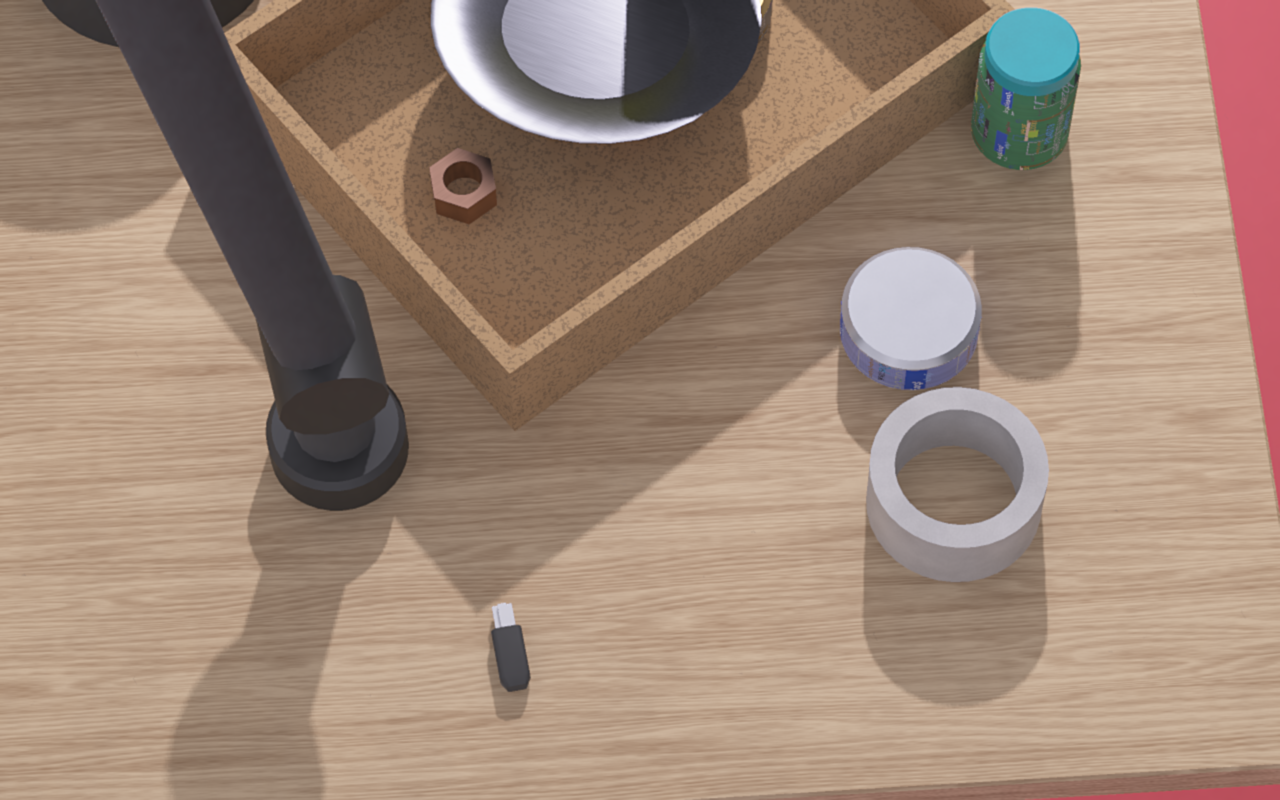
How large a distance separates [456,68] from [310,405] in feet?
0.93

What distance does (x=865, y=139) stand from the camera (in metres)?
2.20

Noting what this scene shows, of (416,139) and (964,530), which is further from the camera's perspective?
(416,139)

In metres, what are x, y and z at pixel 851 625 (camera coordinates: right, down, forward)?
(0.125, 0.133, 2.101)

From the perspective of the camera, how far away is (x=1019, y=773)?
205.7cm

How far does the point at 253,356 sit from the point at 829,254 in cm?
36.2

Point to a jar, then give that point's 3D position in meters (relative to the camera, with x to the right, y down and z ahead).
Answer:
(1026, 89), at (0.234, -0.188, 2.159)

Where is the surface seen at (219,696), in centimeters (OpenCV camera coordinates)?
(-24.6, 17.3, 208.5)

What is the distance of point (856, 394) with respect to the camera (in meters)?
2.17

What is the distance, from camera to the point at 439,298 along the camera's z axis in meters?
2.12

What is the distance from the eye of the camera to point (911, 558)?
2.10 metres

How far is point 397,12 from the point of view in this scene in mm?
2300

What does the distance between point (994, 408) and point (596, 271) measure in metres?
0.27

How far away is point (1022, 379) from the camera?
2176mm

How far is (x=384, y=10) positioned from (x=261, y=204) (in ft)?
1.55

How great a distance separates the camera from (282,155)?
2.22 metres

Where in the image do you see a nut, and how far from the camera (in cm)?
[463, 169], 223.3 cm

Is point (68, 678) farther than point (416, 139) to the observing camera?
No

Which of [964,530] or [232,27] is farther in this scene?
[232,27]
